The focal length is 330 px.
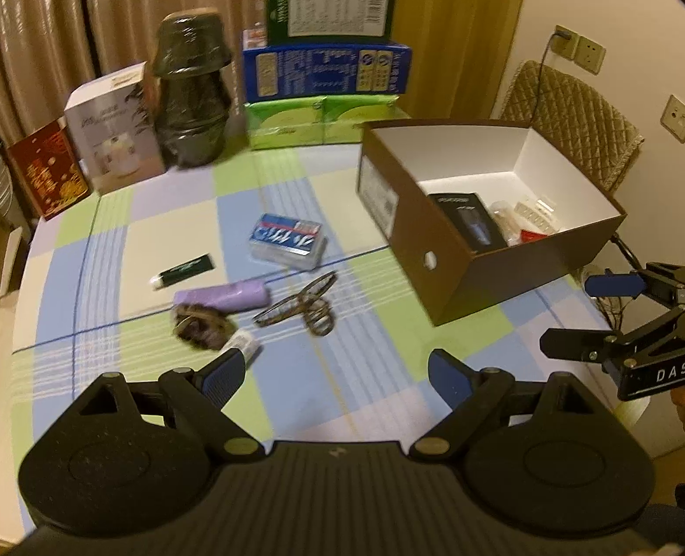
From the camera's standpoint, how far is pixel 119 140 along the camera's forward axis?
38.2 centimetres

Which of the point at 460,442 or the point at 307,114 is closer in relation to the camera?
the point at 460,442

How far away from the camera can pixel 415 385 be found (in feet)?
0.992

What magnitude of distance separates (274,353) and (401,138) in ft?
1.048

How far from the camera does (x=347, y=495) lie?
0.048 m

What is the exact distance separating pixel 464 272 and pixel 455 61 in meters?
0.747

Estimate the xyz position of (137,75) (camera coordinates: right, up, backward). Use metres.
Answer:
(-0.299, 0.296, -0.342)

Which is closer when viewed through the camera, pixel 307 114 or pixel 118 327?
pixel 118 327

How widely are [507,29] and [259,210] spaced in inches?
35.40

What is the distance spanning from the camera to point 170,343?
0.307 metres

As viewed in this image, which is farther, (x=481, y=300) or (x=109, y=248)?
(x=109, y=248)

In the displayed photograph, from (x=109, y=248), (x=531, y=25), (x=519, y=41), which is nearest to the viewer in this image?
(x=109, y=248)

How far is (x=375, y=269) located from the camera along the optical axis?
389mm

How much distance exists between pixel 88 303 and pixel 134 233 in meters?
0.121

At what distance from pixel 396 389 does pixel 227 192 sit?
0.352 m

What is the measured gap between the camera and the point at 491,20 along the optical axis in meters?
0.626

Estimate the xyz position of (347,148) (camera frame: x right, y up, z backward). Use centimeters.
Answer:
(0.9, 22.6, -54.3)

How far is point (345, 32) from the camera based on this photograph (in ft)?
1.297

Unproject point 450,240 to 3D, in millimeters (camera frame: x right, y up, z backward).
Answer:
(94, 32, -277)

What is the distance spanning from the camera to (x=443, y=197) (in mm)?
407

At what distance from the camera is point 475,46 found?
2.243 feet

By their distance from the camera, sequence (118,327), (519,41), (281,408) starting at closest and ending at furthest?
(281,408) < (118,327) < (519,41)

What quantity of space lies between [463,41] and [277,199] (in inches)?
27.24
